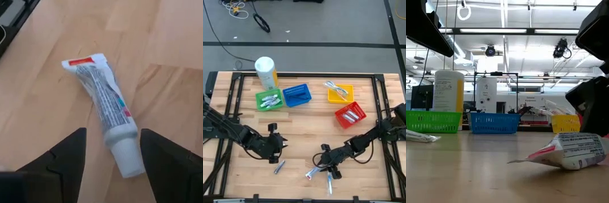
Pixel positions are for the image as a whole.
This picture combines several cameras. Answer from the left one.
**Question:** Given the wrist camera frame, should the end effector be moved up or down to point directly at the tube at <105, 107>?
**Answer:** up

